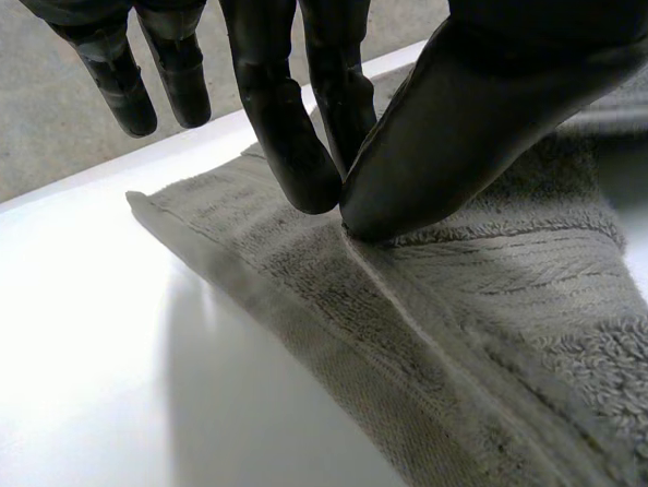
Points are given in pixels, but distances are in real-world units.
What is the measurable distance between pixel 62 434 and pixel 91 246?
185 mm

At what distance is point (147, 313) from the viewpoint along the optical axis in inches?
8.03

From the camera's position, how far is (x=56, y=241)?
34.5 centimetres

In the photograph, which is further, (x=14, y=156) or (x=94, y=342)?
(x=14, y=156)

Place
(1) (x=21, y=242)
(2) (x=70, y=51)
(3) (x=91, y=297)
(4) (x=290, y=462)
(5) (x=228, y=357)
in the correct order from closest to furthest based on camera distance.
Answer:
(4) (x=290, y=462) < (5) (x=228, y=357) < (3) (x=91, y=297) < (1) (x=21, y=242) < (2) (x=70, y=51)

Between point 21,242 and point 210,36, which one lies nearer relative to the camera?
point 21,242

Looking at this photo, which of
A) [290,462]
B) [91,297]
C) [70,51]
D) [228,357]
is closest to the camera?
[290,462]

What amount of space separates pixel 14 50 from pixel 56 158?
13.9cm

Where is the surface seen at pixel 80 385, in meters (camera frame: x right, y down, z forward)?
(-0.100, 0.058, 0.172)

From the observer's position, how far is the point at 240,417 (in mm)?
135

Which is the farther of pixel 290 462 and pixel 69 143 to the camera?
pixel 69 143

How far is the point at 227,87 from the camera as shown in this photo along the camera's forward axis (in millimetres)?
635

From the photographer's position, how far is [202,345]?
0.561 ft

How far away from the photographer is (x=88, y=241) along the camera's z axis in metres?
0.319

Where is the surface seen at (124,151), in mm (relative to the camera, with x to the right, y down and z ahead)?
(-291, -135, 621)

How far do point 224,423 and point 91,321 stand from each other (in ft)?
0.389

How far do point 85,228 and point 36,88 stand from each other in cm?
33.6

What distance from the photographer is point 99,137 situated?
1.988ft

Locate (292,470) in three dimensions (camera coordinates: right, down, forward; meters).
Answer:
(-0.008, 0.061, 0.115)

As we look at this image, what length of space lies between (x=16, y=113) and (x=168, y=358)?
562 mm

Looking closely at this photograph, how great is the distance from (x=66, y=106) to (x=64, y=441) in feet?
1.846

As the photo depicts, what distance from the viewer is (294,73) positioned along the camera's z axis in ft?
2.165

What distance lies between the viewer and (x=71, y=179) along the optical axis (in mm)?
572
